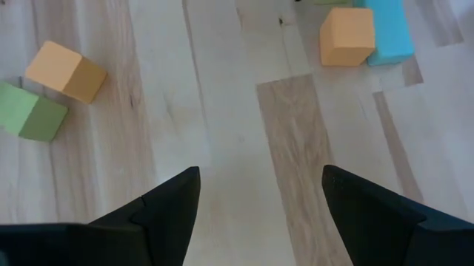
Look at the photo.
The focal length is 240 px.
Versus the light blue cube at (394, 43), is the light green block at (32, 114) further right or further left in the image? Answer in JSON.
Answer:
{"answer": "left"}
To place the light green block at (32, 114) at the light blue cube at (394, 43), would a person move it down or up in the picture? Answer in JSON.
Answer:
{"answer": "up"}
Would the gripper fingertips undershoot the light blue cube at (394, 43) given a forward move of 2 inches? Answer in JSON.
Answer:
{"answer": true}
